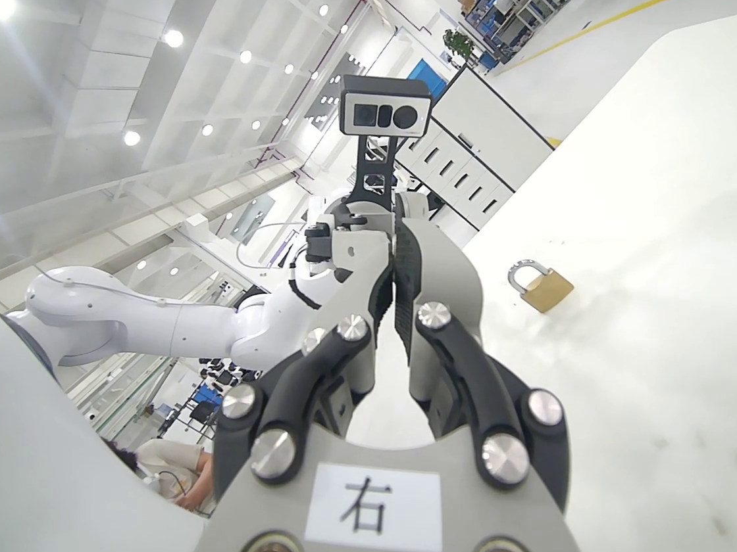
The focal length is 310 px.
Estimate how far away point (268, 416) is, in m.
0.06
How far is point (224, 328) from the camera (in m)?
0.48
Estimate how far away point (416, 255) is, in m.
0.11
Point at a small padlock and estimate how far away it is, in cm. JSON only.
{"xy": [550, 286], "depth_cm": 31.8}
